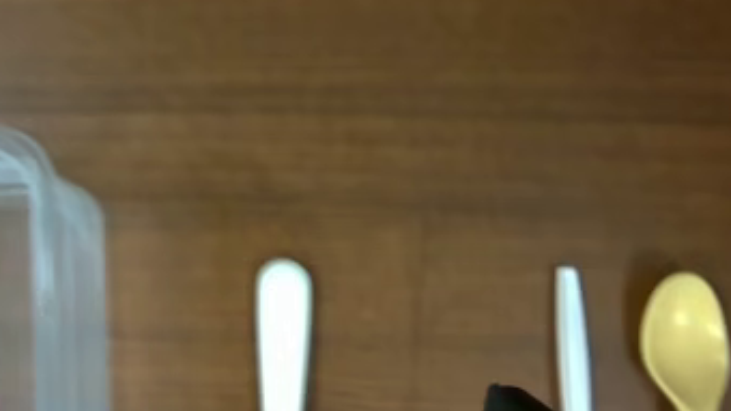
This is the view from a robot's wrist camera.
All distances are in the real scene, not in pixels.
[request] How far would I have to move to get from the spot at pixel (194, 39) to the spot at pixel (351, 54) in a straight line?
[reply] Roughly 71 mm
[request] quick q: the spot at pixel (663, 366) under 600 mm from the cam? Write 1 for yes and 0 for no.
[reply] 1
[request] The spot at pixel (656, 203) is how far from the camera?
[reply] Roughly 325 mm
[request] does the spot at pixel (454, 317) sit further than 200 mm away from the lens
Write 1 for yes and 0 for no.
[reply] 1
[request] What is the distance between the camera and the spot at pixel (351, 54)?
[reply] Roughly 312 mm
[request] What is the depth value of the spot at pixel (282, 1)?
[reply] Roughly 309 mm
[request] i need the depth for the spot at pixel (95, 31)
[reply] Roughly 299 mm
